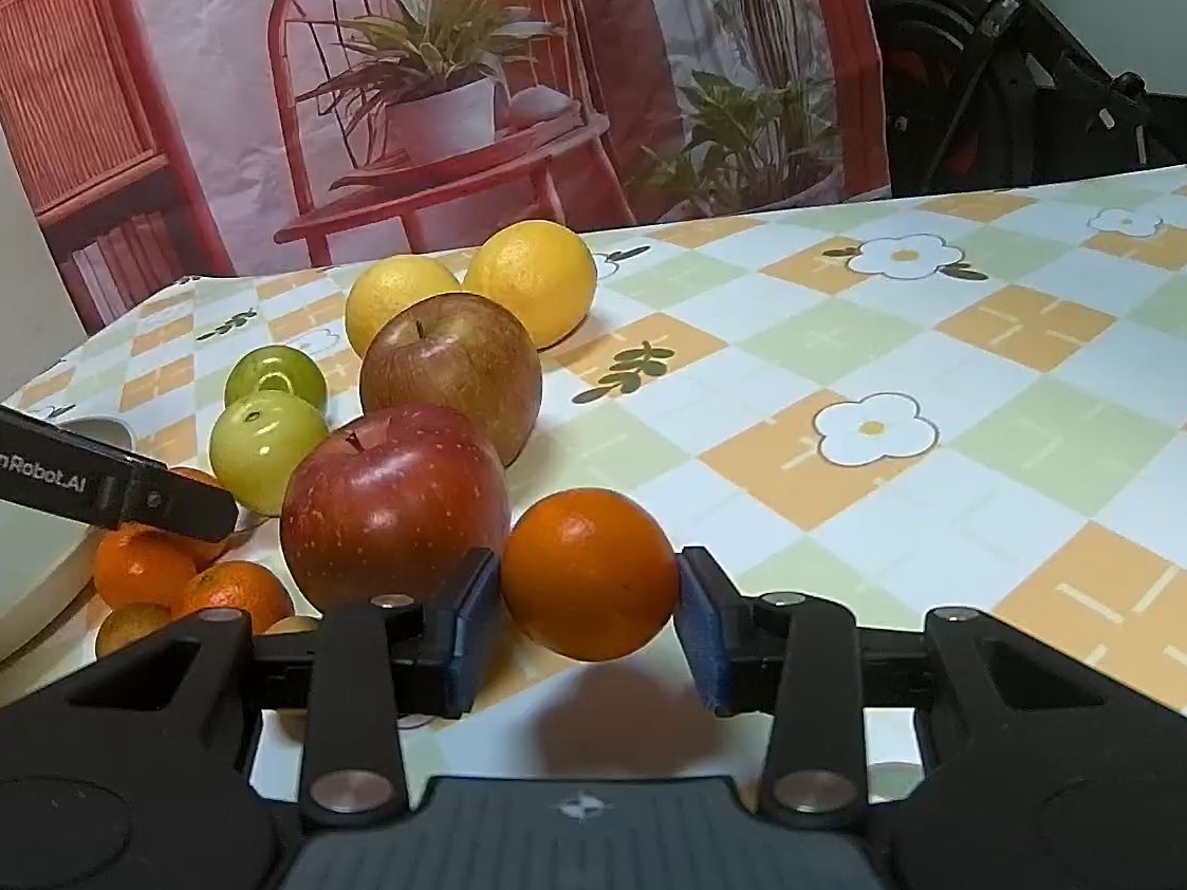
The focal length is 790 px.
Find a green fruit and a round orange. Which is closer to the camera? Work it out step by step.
Green fruit: at (272, 367), depth ≈ 31.2 cm
Round orange: at (589, 577), depth ≈ 12.9 cm
Compare the depths: 12.9 < 31.2
Closer to the camera: round orange
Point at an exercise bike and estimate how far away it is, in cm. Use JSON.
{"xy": [995, 95], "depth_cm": 108.8}
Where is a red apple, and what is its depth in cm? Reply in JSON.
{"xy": [402, 492], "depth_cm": 18.2}
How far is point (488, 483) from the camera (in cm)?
19.7
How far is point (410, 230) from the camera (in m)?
0.991
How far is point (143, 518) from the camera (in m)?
0.202
